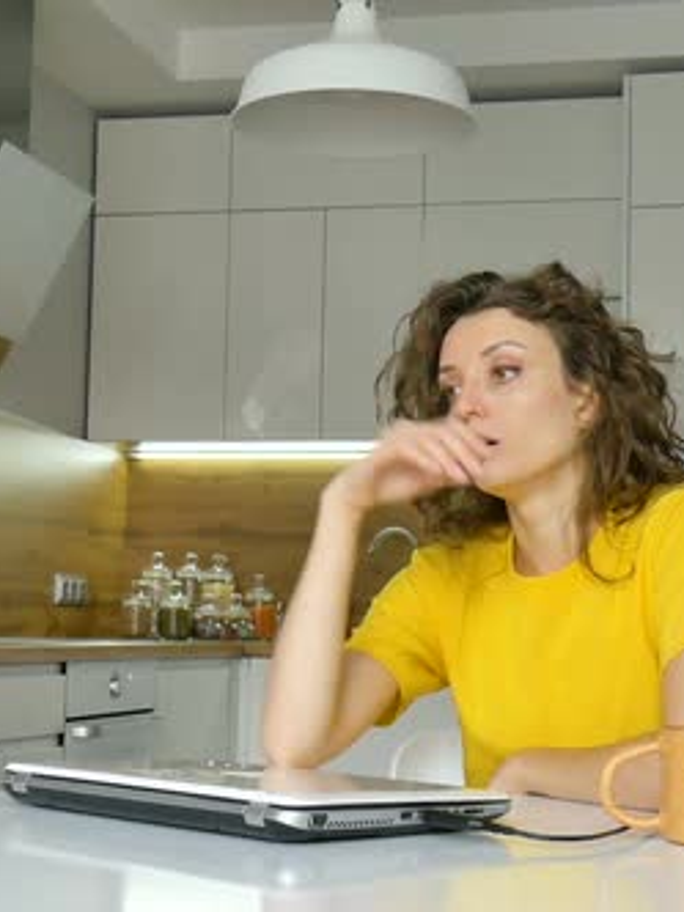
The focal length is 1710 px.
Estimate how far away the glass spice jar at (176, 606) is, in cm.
478.1
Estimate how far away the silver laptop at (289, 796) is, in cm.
116.7
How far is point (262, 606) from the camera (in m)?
4.89
